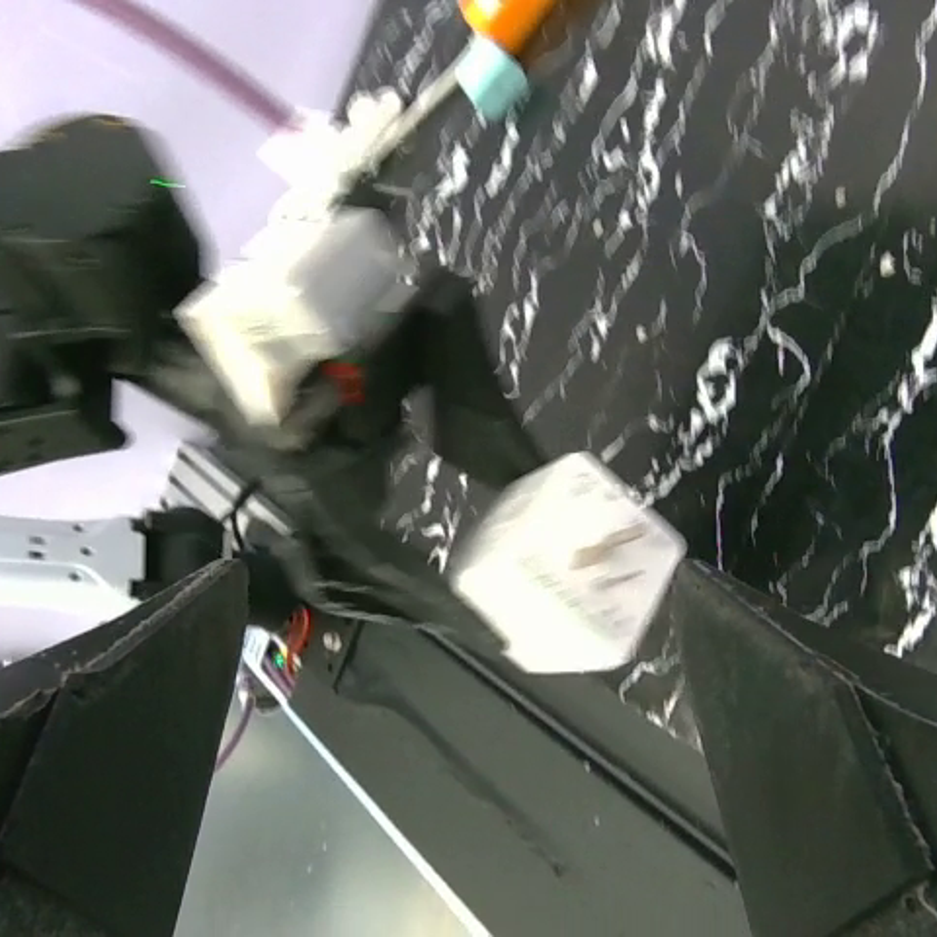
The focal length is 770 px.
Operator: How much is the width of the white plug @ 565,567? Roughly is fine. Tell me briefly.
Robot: Looks like 0.08 m.
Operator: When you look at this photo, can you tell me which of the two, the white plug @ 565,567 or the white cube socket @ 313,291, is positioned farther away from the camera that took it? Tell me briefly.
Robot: That would be the white plug.
